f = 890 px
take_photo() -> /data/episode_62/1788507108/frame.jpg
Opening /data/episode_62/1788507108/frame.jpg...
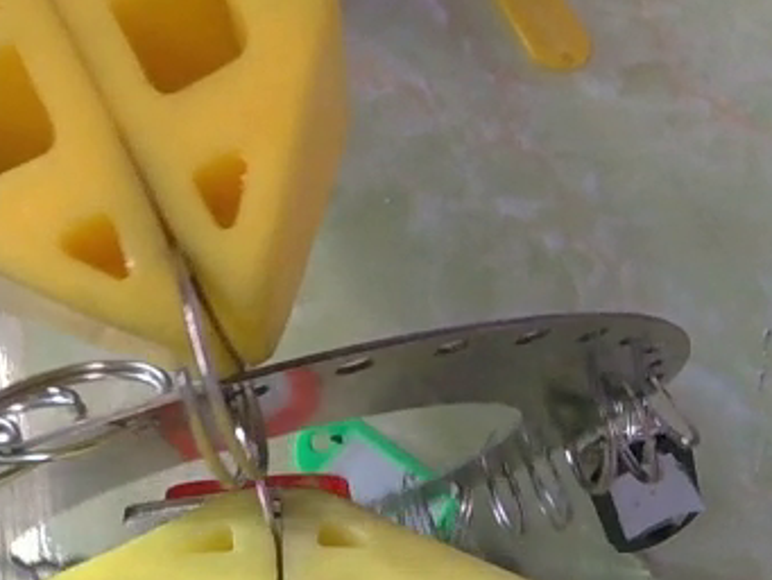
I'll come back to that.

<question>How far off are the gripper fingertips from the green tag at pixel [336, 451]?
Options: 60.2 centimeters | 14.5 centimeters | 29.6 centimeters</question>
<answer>14.5 centimeters</answer>
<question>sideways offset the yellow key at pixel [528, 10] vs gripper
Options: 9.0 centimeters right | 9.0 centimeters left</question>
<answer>9.0 centimeters right</answer>
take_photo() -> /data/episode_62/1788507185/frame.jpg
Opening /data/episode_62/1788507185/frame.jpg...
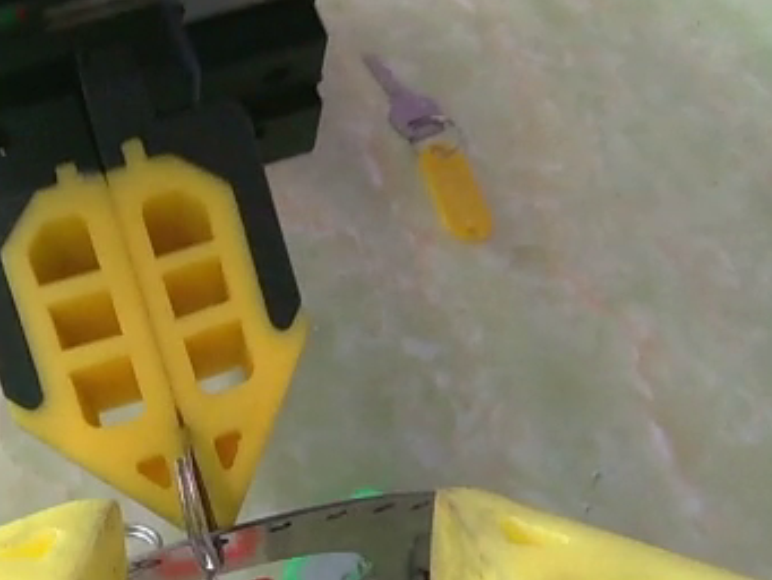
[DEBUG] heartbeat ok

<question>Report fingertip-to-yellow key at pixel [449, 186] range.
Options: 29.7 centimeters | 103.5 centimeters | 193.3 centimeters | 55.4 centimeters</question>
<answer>29.7 centimeters</answer>
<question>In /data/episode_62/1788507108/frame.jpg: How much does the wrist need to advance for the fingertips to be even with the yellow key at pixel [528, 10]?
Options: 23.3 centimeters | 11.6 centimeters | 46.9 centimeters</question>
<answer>23.3 centimeters</answer>
